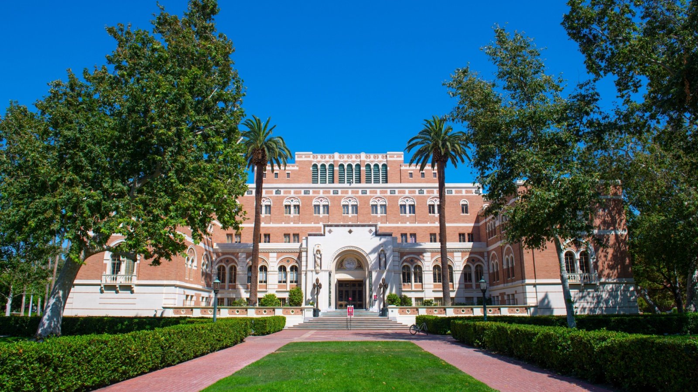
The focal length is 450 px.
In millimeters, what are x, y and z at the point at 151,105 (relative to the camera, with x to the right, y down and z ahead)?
(-8239, -3770, 18688)

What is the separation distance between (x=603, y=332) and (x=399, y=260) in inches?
1321

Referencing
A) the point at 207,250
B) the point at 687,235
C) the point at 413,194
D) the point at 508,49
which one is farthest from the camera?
the point at 413,194

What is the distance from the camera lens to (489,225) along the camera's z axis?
46.6 meters

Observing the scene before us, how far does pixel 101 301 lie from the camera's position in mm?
33656

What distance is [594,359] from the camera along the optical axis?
11.3 metres

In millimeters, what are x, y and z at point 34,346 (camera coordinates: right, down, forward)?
(-6608, 3155, 9422)

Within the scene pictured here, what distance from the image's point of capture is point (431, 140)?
1500 inches

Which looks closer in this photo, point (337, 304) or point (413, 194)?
point (337, 304)

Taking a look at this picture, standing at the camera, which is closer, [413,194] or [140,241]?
[140,241]

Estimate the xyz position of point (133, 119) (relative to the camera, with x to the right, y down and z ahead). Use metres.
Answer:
(-9.01, -3.20, 18.73)

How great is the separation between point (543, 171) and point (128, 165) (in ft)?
59.5

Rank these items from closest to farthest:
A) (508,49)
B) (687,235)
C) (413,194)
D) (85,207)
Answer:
(85,207) → (508,49) → (687,235) → (413,194)

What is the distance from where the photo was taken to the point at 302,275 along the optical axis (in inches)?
1726

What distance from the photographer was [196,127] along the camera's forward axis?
71.7ft

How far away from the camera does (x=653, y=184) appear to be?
100 feet

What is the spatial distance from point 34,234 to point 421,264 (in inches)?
1393

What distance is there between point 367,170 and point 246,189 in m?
36.3

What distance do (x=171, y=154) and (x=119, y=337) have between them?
9.07 metres

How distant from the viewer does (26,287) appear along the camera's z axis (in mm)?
45719

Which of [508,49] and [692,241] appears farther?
[692,241]

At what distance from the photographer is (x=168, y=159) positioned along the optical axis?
18.6m

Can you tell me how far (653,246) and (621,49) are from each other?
19545 mm
